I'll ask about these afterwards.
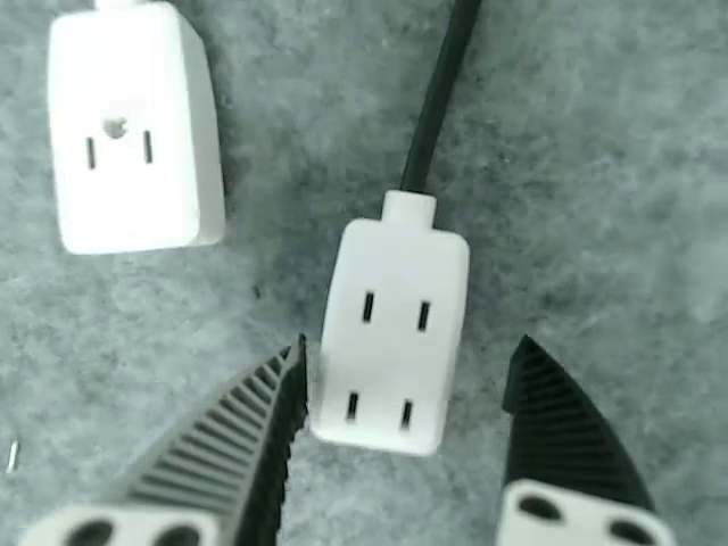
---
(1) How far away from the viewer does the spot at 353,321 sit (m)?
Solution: 0.11 meters
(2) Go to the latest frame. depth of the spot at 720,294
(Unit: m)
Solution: 0.12 meters
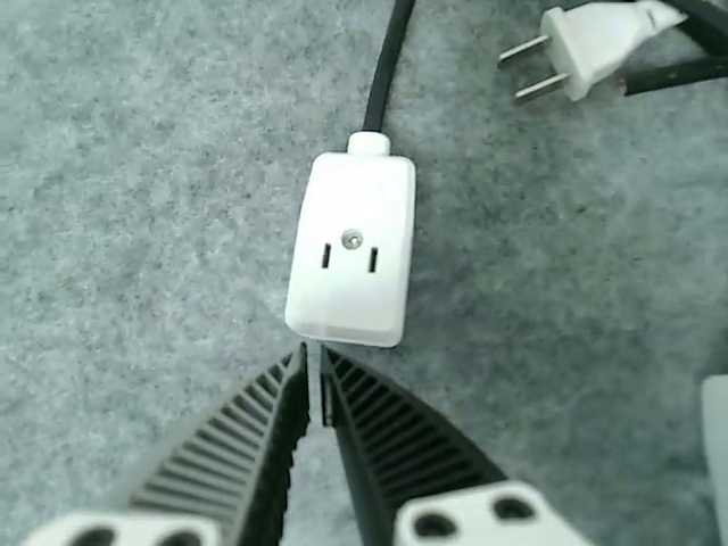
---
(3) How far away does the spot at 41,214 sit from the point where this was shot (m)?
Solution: 0.16 meters
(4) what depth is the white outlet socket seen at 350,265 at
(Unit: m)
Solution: 0.13 meters
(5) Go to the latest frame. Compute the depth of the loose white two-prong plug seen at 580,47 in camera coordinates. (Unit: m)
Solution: 0.13 meters
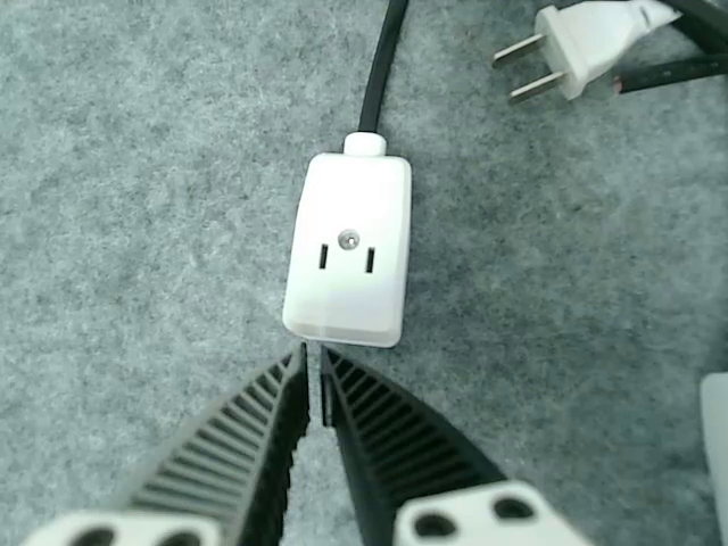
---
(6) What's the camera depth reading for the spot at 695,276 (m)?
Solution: 0.14 meters
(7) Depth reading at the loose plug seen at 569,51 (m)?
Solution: 0.13 meters
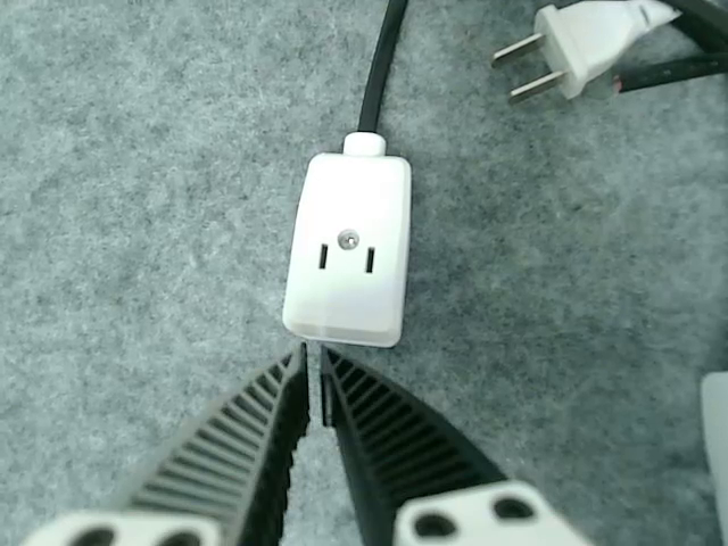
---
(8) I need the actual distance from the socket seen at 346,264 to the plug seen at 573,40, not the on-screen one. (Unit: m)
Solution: 0.08 meters
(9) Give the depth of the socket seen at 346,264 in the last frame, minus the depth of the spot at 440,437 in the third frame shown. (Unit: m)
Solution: 0.04 meters
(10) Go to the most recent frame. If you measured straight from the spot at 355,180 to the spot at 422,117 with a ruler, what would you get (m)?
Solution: 0.03 meters
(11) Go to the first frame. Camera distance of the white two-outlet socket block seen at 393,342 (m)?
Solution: 0.11 meters
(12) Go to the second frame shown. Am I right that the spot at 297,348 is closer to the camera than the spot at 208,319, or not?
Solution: Yep
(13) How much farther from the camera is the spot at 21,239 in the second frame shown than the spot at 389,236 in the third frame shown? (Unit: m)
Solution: 0.04 meters
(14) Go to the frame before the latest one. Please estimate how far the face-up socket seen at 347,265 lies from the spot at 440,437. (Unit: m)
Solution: 0.05 meters
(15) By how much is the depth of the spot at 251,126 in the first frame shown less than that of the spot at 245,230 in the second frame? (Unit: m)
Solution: 0.03 meters
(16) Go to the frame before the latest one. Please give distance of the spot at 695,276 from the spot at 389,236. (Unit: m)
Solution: 0.08 meters
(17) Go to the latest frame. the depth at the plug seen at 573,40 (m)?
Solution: 0.14 meters
